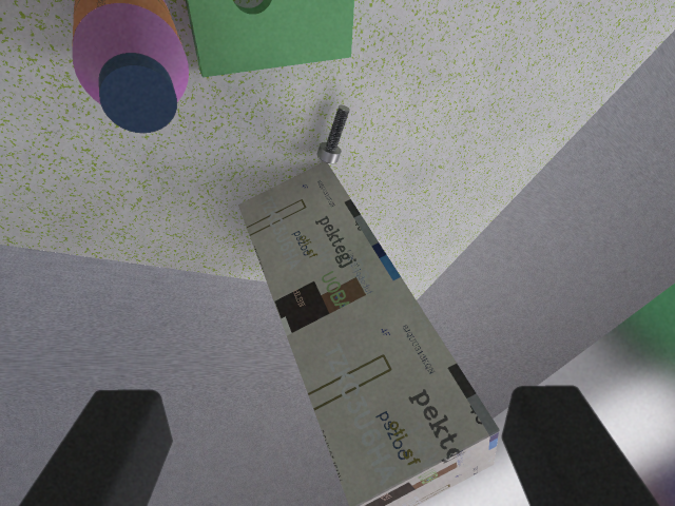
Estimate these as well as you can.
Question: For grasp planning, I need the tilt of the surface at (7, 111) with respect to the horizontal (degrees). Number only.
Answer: 0

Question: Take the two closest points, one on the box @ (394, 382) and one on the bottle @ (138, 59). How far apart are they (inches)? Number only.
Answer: 5.4

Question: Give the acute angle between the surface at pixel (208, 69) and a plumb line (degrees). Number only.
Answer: 89

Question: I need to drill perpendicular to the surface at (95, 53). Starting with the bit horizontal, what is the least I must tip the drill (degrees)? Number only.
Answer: 29

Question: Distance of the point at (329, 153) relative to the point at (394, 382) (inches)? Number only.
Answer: 7.5

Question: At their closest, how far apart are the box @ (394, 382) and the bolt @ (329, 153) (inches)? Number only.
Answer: 0.3

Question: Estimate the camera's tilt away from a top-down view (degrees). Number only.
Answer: 52

